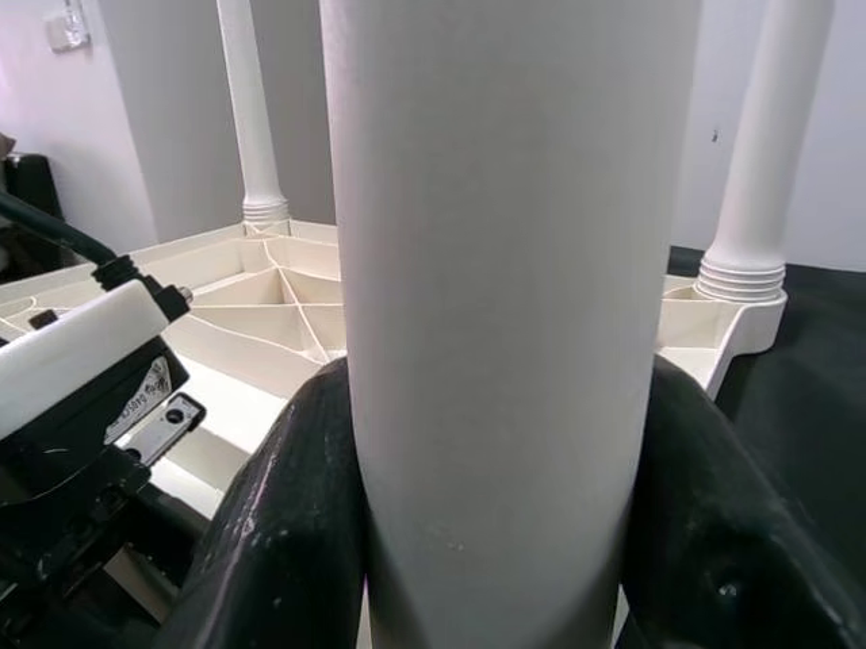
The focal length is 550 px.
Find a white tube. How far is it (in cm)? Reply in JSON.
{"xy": [506, 131], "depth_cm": 5.1}
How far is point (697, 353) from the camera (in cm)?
31.0
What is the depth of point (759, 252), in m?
0.34
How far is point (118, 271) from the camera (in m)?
0.14
